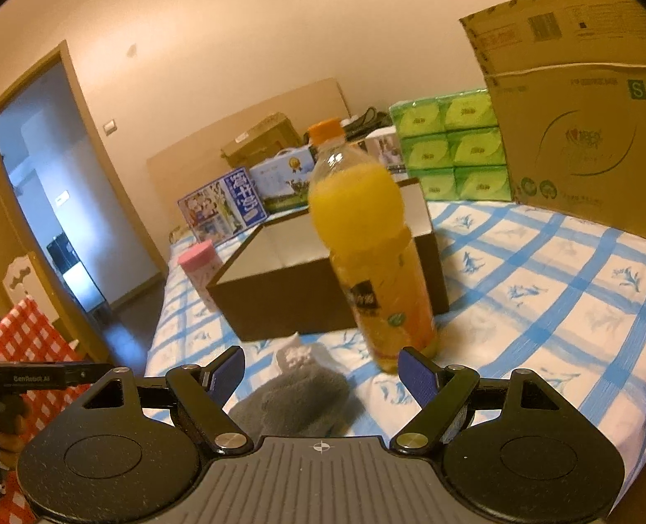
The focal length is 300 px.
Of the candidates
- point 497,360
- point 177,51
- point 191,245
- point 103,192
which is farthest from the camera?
point 103,192

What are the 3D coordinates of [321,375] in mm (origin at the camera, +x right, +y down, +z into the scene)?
(-1, 106, 277)

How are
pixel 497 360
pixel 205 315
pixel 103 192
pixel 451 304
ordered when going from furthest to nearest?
1. pixel 103 192
2. pixel 205 315
3. pixel 451 304
4. pixel 497 360

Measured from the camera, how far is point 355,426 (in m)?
0.285

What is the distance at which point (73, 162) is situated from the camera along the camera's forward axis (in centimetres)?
214.9

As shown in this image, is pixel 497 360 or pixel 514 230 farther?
pixel 514 230

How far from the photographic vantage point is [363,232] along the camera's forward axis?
0.261 meters

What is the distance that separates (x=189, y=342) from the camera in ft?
1.842

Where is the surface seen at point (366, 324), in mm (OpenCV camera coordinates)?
(45, 64, 313)

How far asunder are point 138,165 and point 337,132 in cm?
183.3

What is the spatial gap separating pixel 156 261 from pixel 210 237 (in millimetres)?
1008

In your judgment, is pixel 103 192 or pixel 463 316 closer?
pixel 463 316

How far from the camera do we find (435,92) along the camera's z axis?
1.217m

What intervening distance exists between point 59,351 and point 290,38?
82.80 inches

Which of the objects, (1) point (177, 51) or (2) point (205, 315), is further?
(1) point (177, 51)

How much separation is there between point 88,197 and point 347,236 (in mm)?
3128

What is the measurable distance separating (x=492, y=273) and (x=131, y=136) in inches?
77.62

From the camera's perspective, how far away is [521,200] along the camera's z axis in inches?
21.30

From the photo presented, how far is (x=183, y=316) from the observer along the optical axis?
0.679 meters

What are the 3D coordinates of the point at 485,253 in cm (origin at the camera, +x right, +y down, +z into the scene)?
(26.3, -1.6, 45.4)

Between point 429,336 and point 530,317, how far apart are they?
0.135 meters

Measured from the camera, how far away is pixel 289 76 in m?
1.757

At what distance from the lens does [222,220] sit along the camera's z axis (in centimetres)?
108.6
